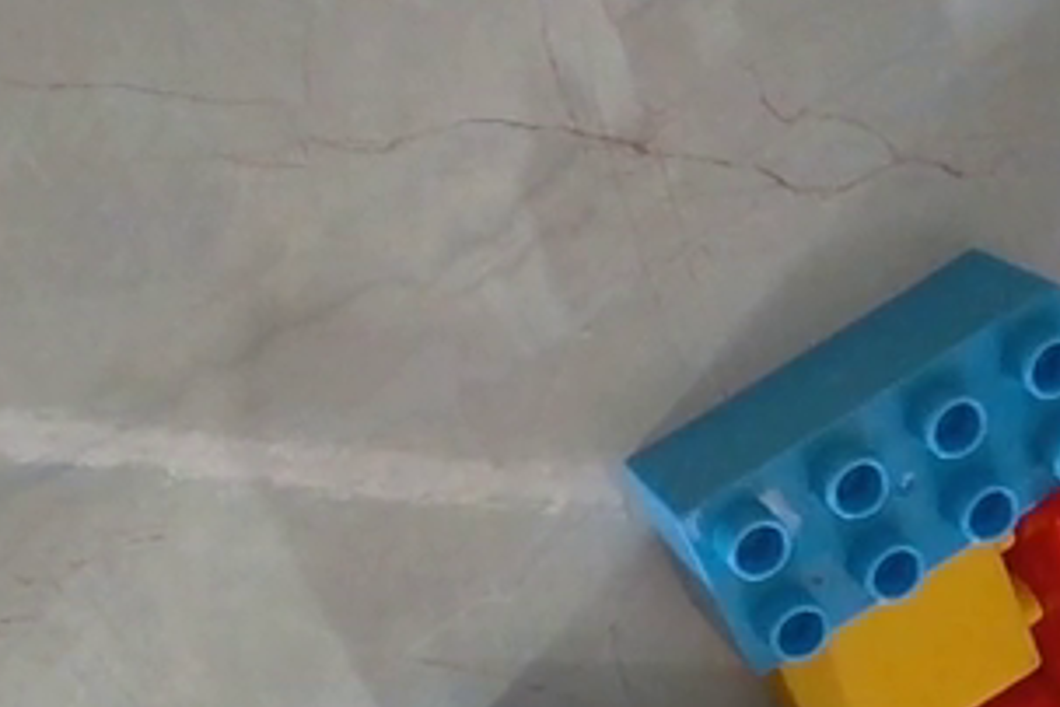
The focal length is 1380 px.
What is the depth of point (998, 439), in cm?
19.4
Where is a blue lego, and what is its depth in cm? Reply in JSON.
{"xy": [893, 449], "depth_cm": 19.1}
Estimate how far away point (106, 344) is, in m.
0.181
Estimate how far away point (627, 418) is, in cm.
20.2
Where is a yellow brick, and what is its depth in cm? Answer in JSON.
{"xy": [925, 659], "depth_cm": 20.9}
